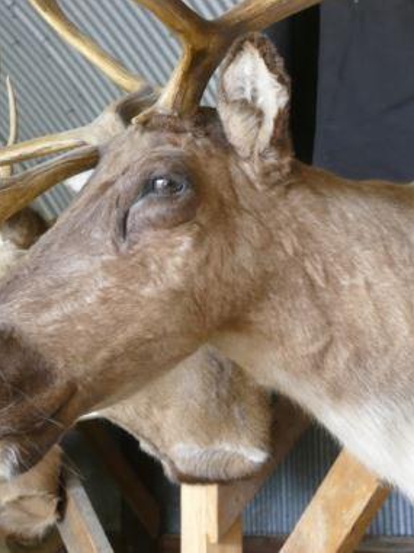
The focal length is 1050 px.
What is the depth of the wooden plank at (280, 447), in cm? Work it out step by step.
Edge pixels: (301, 410), (218, 525)
Real size ~ 40.8 cm
Size in pixels = sqrt((301 - 218)**2 + (525 - 410)**2) = 142 px
Depth = focal length * real size / size in pixels = 1050 * 40.8 / 142 = 301.7 cm
